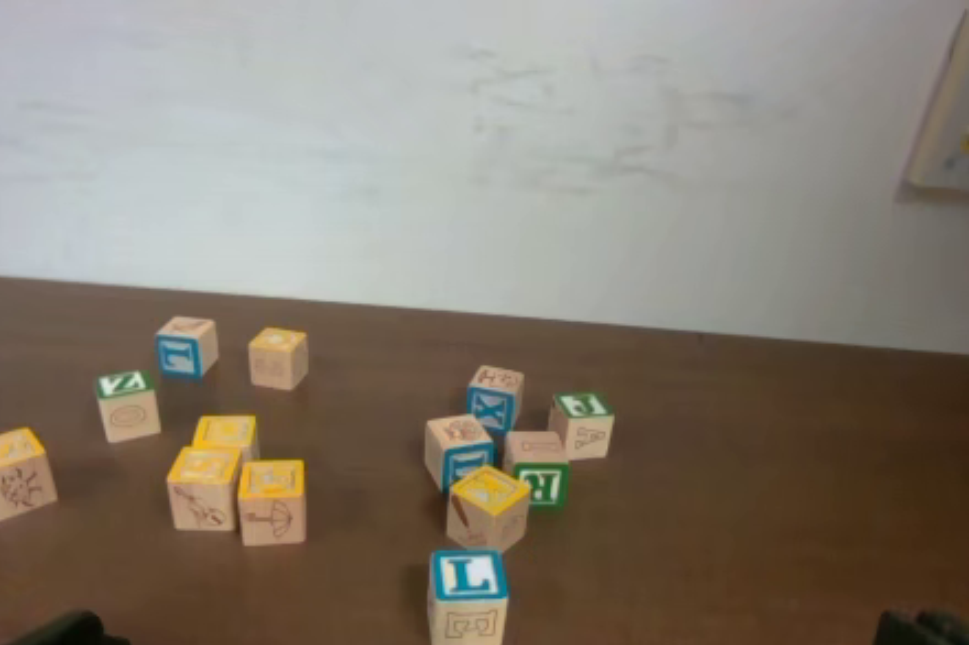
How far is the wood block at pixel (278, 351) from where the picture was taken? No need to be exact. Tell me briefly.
The z-distance from the camera to the wood block at pixel (278, 351) is 19 in.
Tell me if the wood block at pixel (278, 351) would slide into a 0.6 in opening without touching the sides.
No.
